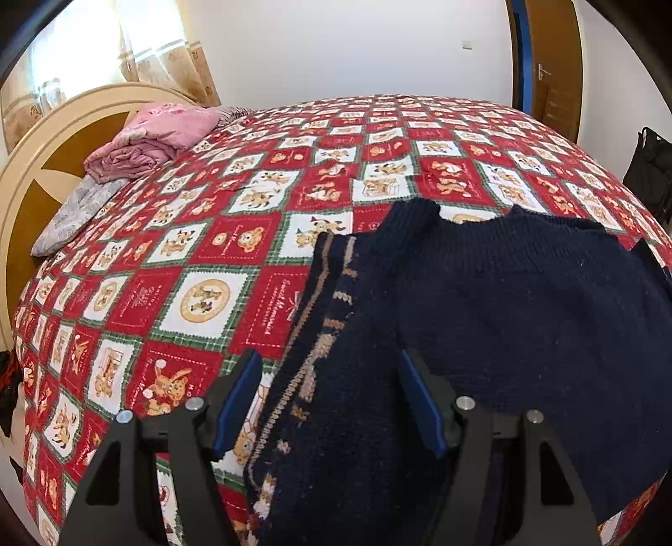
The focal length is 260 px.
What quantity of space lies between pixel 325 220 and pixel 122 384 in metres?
0.280

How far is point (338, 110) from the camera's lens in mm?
771

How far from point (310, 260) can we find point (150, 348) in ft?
0.585

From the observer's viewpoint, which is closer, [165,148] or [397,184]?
[397,184]

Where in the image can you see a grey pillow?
[76, 210]

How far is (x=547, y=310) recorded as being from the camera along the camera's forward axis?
0.126 metres

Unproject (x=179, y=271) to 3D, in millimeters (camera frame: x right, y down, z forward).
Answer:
(-171, -17, 260)

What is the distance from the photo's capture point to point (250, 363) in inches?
3.92

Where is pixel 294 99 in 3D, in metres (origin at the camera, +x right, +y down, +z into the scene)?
(-0.276, -1.516, 1.671)

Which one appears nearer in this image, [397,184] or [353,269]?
[353,269]

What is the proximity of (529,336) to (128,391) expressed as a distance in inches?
12.46

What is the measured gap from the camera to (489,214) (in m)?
0.245

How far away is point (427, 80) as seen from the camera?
1492mm

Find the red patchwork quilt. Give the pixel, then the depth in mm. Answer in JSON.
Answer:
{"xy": [202, 294], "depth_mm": 231}

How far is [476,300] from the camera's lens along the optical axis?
0.145 m

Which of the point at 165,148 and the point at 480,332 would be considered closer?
the point at 480,332

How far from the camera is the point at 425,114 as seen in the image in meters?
0.614

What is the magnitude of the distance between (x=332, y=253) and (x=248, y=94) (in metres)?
2.177

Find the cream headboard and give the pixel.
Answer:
[42,168]

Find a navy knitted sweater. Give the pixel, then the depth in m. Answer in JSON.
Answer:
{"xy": [504, 303], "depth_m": 0.138}

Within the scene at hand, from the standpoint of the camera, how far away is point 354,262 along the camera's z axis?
17.5cm
